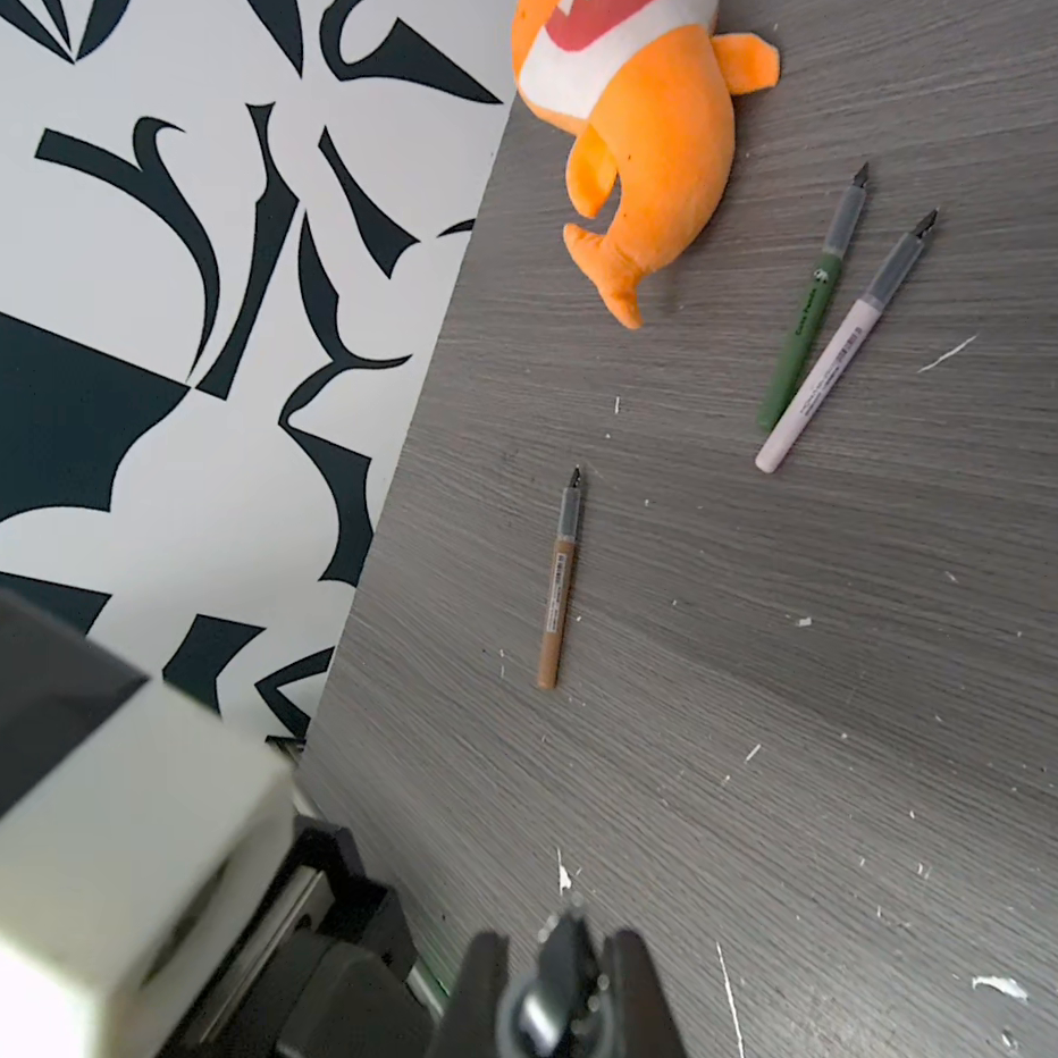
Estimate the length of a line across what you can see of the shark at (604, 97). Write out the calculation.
Physical size ≈ 14.4 cm
Opposite edges: (512, 54), (732, 158)
Apparent size = √((732 - 512)² + (158 - 54)²) = 243 px
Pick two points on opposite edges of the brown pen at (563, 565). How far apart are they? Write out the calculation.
Physical size ≈ 12.3 cm
Opposite edges: (545, 688), (578, 467)
Apparent size = √((578 - 545)² + (688 - 467)²) = 223 px
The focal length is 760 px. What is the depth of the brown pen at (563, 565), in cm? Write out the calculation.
Depth = focal length · physical size / apparent size = 760 · 12.3 / 223 = 41.9 cm
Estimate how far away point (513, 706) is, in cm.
45.7
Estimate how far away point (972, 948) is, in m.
0.253
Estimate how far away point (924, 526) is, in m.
0.299
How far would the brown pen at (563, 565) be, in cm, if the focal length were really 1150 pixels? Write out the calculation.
Depth = focal length · physical size / apparent size = 1150 · 12.3 / 223 = 63.4 cm
